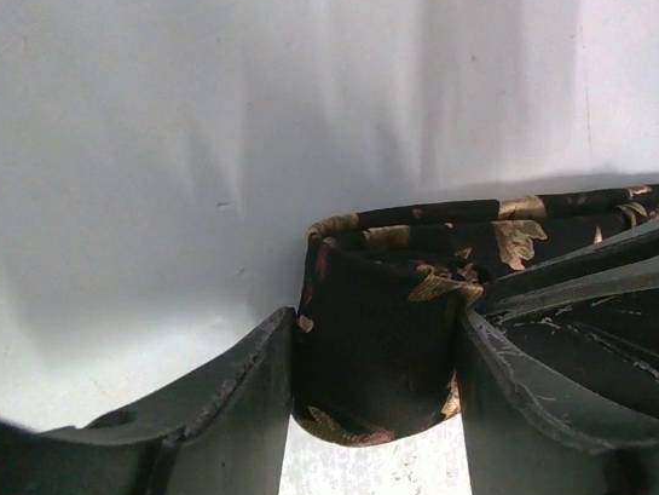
- What's the depth to the spot at (587, 12)? Answer in centimetres. Answer in a sentence.
- The spot at (587, 12) lies at roughly 21 cm from the camera.
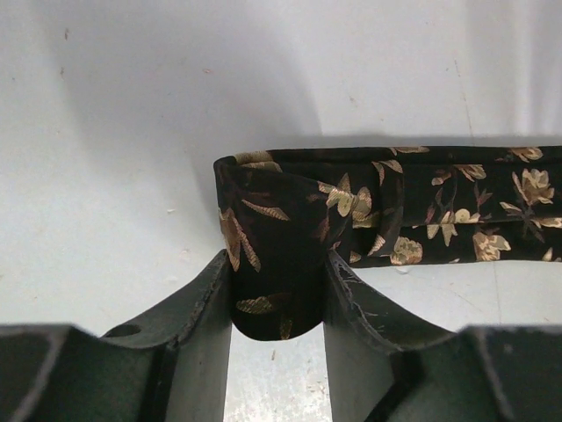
- What's the depth to the spot at (558, 285)? Answer in centimetres. Answer in a sentence.
- The spot at (558, 285) lies at roughly 26 cm from the camera.
